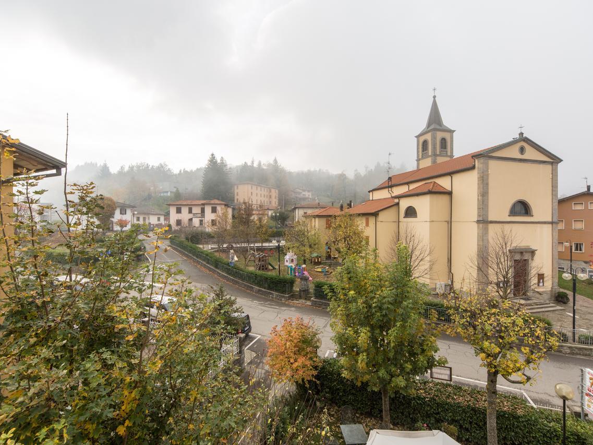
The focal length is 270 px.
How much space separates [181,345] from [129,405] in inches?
28.6

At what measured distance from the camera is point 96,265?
3.12 meters

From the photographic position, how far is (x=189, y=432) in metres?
2.64

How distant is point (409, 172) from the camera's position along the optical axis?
3191cm

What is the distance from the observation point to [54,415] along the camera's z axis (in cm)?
203

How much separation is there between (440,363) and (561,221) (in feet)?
112

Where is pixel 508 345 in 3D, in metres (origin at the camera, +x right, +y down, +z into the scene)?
(5.31, 3.07, 6.84)

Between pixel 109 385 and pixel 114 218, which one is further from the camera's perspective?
pixel 114 218

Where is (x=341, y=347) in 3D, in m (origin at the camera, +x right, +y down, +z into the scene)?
(1.27, 3.53, 7.69)

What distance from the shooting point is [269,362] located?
27.3ft

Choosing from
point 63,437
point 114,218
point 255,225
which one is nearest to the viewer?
point 63,437

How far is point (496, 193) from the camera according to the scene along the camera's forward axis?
1874cm

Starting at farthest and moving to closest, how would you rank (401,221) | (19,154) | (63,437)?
(401,221) > (19,154) > (63,437)

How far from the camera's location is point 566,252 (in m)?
29.7

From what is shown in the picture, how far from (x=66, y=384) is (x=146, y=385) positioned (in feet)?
1.99

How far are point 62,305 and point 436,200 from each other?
878 inches

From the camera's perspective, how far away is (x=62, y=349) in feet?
8.54

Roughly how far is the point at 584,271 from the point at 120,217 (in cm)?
7056

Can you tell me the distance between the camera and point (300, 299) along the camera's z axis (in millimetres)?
19513

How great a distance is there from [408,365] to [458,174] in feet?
58.9

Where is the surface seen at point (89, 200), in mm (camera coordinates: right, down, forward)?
(-2431, -263, 3216)

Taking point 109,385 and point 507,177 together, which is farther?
point 507,177

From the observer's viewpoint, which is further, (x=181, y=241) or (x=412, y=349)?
(x=181, y=241)
